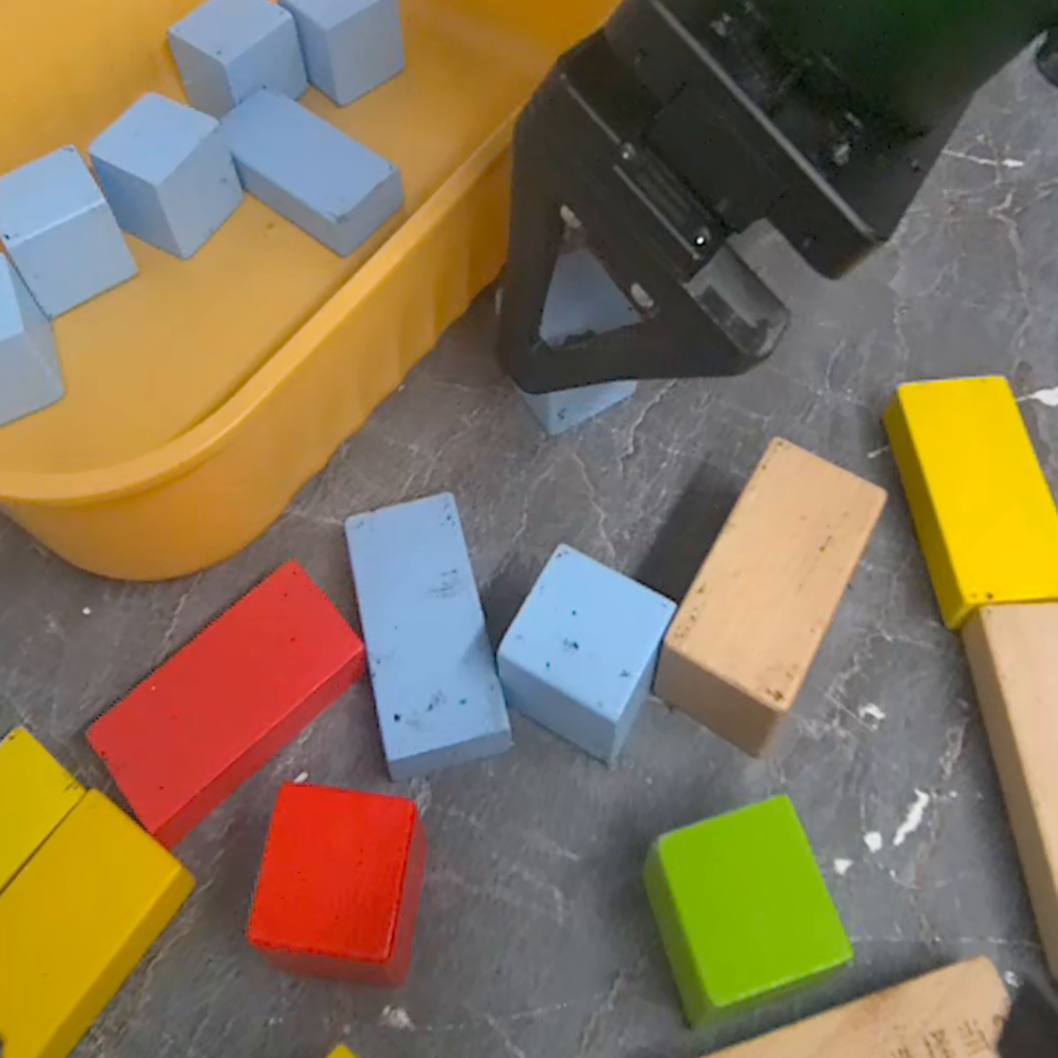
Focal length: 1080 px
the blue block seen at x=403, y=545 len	61 millimetres
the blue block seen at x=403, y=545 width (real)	28 millimetres
